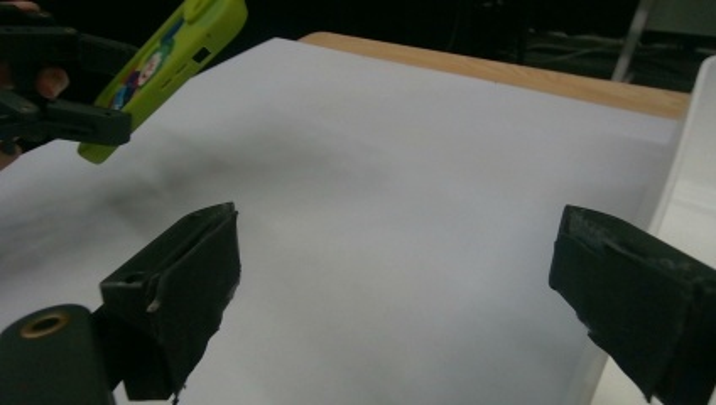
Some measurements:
What's the depth of the long white plastic tray seen at column 696, row 169 in this frame? No need to be exact. Reply in plain English.
Answer: Looks like 26 cm.
What distance separates the point at column 105, row 253 from the camera? No need to be exact. Reply in plain English.
Answer: Maybe 30 cm.
closer to camera: the point at column 262, row 75 or the point at column 598, row 169? Reply in plain English.
Answer: Going with the point at column 598, row 169.
The long white plastic tray seen at column 696, row 169 to the point at column 105, row 253, how far? No need to be exact. Reply in plain English.
Answer: That's roughly 45 cm.
